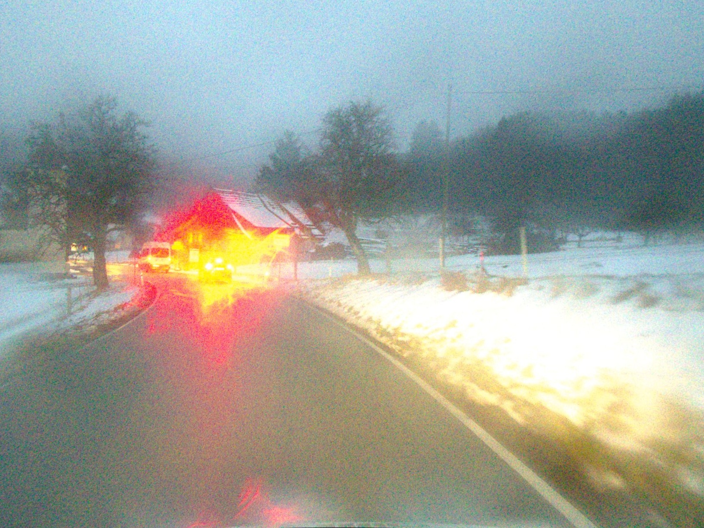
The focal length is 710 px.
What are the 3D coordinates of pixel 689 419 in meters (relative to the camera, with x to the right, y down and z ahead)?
(2.36, 1.04, 5.03)

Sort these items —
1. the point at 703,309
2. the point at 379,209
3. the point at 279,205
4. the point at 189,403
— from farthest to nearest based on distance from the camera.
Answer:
the point at 279,205 → the point at 379,209 → the point at 189,403 → the point at 703,309

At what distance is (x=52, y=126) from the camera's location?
4092 cm

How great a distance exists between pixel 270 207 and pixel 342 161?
12.6 metres

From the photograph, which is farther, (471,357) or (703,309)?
(471,357)

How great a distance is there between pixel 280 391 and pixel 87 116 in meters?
36.0

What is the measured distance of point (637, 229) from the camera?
7265 cm

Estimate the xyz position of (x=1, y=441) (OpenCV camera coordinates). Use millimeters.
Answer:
(-3195, 1540, 6426)

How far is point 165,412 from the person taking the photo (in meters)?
7.26

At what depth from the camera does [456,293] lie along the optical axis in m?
15.6

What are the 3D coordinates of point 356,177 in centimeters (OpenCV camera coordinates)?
(15, -318, 2738)

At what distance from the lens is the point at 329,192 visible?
27.2 metres

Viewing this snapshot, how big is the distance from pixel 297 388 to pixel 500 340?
9.43ft

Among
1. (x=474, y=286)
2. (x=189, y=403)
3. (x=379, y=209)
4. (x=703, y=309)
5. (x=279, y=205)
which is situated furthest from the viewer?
(x=279, y=205)

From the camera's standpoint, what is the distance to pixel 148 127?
136 ft

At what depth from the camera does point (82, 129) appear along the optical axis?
40814mm

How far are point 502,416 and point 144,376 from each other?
4.98 metres

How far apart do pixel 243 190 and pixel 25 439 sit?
1357 inches

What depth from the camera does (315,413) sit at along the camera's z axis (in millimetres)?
7368

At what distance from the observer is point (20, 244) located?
51337mm

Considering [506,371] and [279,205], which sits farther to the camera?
[279,205]

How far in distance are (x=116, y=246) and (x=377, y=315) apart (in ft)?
99.1

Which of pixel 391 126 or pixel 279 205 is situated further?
pixel 279 205
